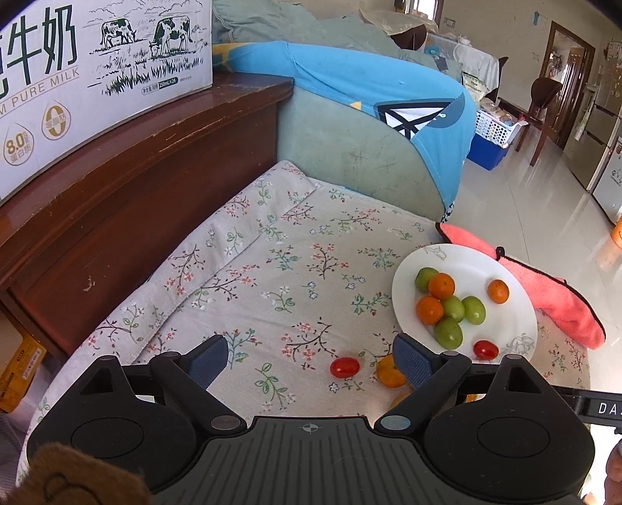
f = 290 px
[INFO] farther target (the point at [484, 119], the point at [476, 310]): the point at [484, 119]
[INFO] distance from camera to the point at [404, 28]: 1324 millimetres
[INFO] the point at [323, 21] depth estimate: 841 millimetres
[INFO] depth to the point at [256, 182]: 405 millimetres
